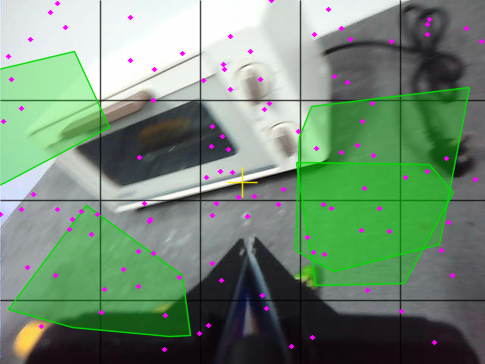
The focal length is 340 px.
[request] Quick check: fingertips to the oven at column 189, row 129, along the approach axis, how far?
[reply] 286 mm
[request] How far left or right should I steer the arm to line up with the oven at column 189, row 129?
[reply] 69 mm to the left
